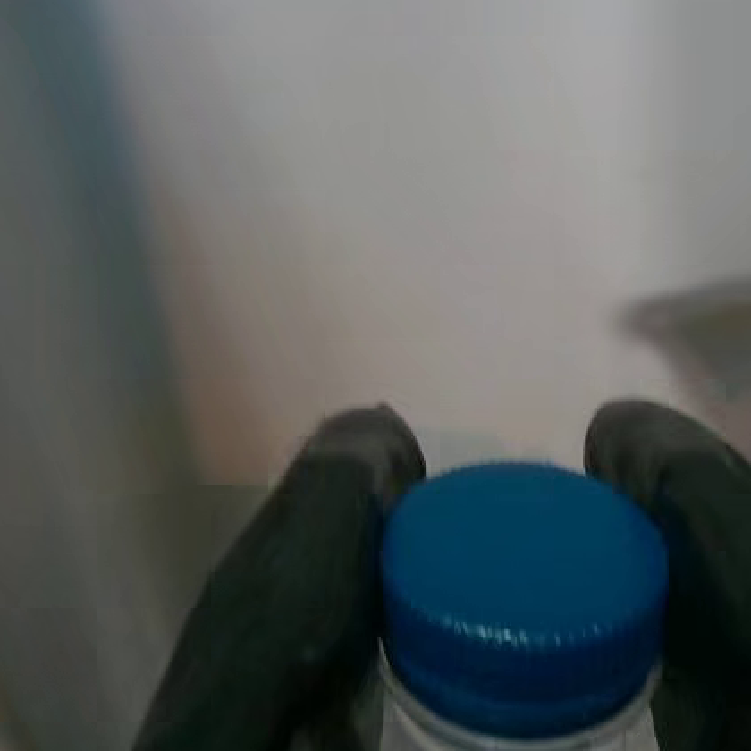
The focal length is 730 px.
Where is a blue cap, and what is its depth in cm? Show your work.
Pixel: (524, 573)
Edges: (385, 600), (664, 600)
Size in pixels = 664 - 385 = 279 px
True size ≈ 2.5 cm
Distance = focal length * true size / size in pixels = 730 * 2.5 / 279 = 6.5 cm
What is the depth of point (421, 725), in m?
0.065
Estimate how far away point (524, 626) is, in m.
0.062
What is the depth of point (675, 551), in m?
0.069
